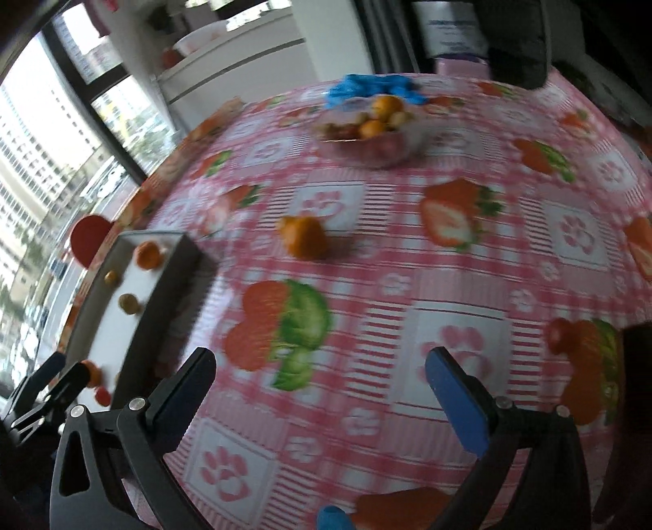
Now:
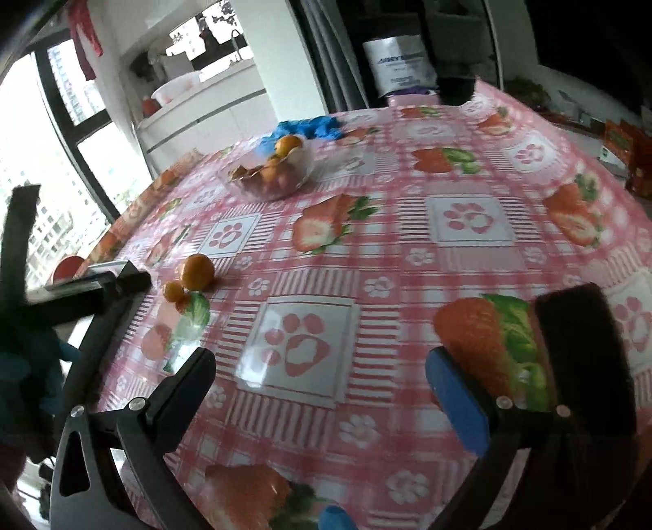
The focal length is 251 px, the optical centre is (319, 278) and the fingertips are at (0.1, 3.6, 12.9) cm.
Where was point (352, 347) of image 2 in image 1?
[510, 366]
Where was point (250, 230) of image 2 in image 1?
[356, 203]
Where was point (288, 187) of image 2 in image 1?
[395, 157]
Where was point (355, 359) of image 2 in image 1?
[512, 377]
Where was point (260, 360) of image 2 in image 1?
[420, 379]
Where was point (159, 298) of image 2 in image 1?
[238, 283]
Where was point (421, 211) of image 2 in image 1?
[541, 218]
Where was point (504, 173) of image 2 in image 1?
[593, 188]
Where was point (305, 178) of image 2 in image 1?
[411, 148]
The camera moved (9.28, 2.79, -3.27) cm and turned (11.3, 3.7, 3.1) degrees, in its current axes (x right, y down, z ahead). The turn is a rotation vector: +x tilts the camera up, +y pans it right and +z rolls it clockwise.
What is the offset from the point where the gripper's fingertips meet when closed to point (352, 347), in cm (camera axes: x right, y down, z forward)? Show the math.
Same point in image 1: (510, 366)
Lens distortion: too large to triangulate
Estimated depth ≈ 14.2 cm
Right of the camera = (x - centre x) · depth / focal length = (352 - 319) · 14.2 / 251 = 1.9 cm
Down from the camera = (y - centre y) · depth / focal length = (347 - 278) · 14.2 / 251 = 3.9 cm
From the fingertips = (right, down, depth) - fingertips = (1.9, 3.9, 14.2) - (0.1, 3.6, 12.9) = (1.8, 0.3, 1.3) cm
Would the fingertips close on that exact spot? maybe
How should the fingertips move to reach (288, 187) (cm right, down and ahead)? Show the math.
Same point in image 1: (395, 157)
Lens distortion: too large to triangulate
Estimated depth ≈ 27.5 cm
Right of the camera ≈ -3.6 cm
Down from the camera ≈ -10.5 cm
From the fingertips = (right, down, depth) - fingertips = (-3.6, -10.5, 27.5) - (0.1, 3.6, 12.9) = (-3.7, -14.1, 14.6) cm
Would the fingertips close on that exact spot? no
